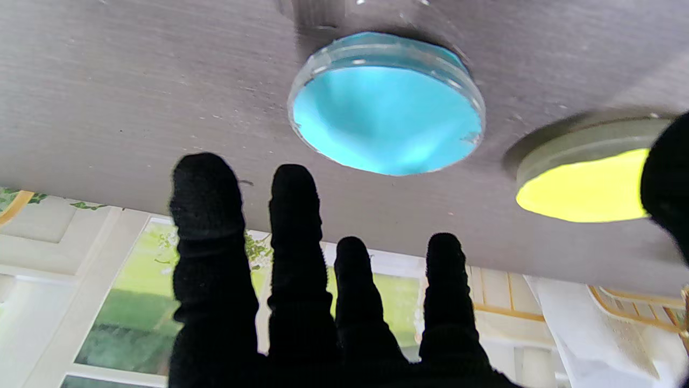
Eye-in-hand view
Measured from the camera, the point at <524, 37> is 100 mm away.
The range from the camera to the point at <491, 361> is 445 mm.
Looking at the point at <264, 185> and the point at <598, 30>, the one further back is the point at <264, 185>.
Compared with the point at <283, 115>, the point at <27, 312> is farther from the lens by 252 mm.
